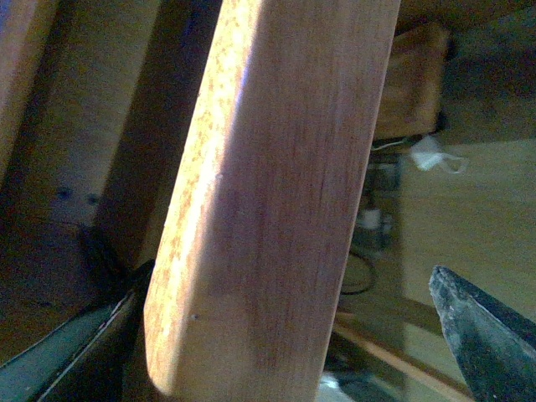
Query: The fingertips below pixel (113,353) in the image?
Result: No
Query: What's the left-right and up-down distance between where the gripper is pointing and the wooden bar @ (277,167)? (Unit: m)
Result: Left: 0.007 m / up: 0.041 m
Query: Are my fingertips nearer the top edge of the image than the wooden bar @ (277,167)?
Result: No
